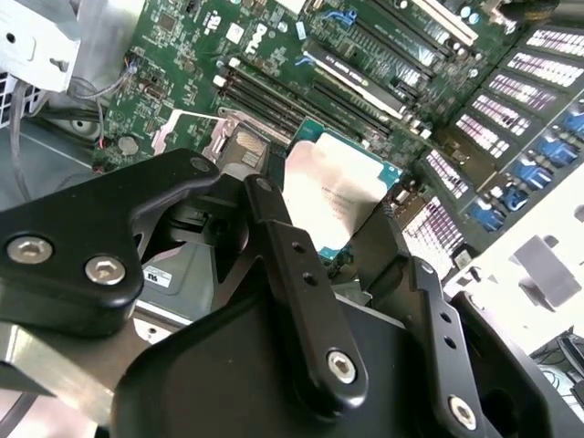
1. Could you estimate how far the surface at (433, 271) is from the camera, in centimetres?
11.7 centimetres
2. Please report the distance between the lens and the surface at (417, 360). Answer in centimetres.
8.3 centimetres
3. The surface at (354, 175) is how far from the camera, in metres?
0.144 metres
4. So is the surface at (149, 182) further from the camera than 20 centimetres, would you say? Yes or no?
no
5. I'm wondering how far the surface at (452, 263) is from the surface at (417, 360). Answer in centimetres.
20.7 centimetres
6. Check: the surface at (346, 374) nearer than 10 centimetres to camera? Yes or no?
yes
